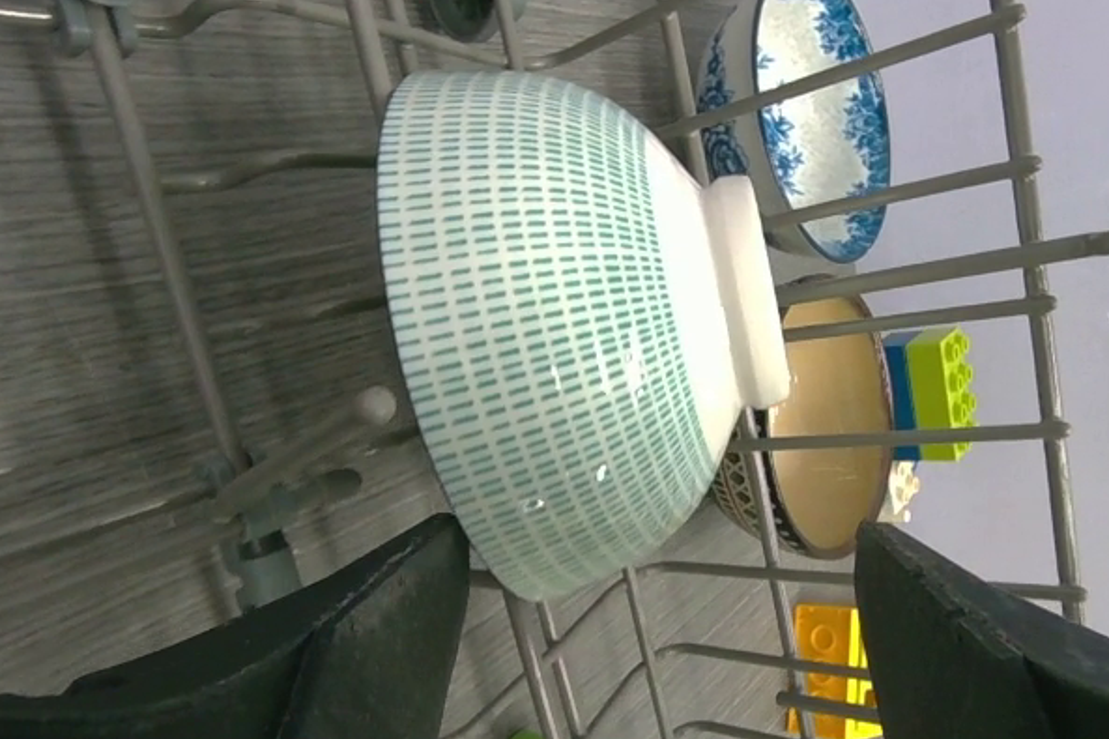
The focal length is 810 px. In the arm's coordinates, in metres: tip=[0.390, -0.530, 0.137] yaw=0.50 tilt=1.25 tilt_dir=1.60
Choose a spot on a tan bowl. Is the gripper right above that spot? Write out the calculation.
Tan bowl: at (823, 483)
Where the gripper would land: (649, 539)
Offset right in the picture: about 0.182 m
Offset up in the picture: about 0.026 m
Picture right, in the arm's axes = (cos(yaw), sin(yaw)) = (cos(0.50), sin(0.50)) = (0.878, 0.479)
Picture up, in the arm's axes = (-sin(yaw), cos(yaw)) = (-0.479, 0.878)
Move = offset right * picture right + offset up * picture up = 0.182 * (0.878, 0.479) + 0.026 * (-0.479, 0.878) = (0.147, 0.110) m
Target = tip + move = (0.390, -0.530) + (0.147, 0.110) = (0.537, -0.420) m
Distance to move = sqrt(0.147^2 + 0.110^2) = 0.184 m
Lined up (within 0.02 m)? 0.184 >= 0.02, so no
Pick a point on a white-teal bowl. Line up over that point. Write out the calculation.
White-teal bowl: at (582, 305)
Where the gripper would land: (649, 539)
Offset right in the picture: about -0.028 m
Offset up in the picture: about 0.037 m
Picture right, in the arm's axes = (cos(yaw), sin(yaw)) = (cos(0.50), sin(0.50)) = (0.878, 0.479)
Picture up, in the arm's axes = (-sin(yaw), cos(yaw)) = (-0.479, 0.878)
Move = offset right * picture right + offset up * picture up = -0.028 * (0.878, 0.479) + 0.037 * (-0.479, 0.878) = (-0.042, 0.019) m
Target = tip + move = (0.390, -0.530) + (-0.042, 0.019) = (0.348, -0.511) m
Distance to move = sqrt((-0.042)^2 + 0.019^2) = 0.046 m
Lined up already (within 0.02 m)? 0.046 >= 0.02, so no
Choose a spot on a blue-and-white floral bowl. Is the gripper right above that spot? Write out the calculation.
Blue-and-white floral bowl: at (792, 34)
Where the gripper would land: (649, 539)
Offset right in the picture: about 0.168 m
Offset up in the picture: about 0.219 m
Picture right, in the arm's axes = (cos(yaw), sin(yaw)) = (cos(0.50), sin(0.50)) = (0.878, 0.479)
Picture up, in the arm's axes = (-sin(yaw), cos(yaw)) = (-0.479, 0.878)
Move = offset right * picture right + offset up * picture up = 0.168 * (0.878, 0.479) + 0.219 * (-0.479, 0.878) = (0.043, 0.273) m
Target = tip + move = (0.390, -0.530) + (0.043, 0.273) = (0.433, -0.257) m
Distance to move = sqrt(0.043^2 + 0.273^2) = 0.276 m
Lined up (within 0.02 m)? 0.276 >= 0.02, so no
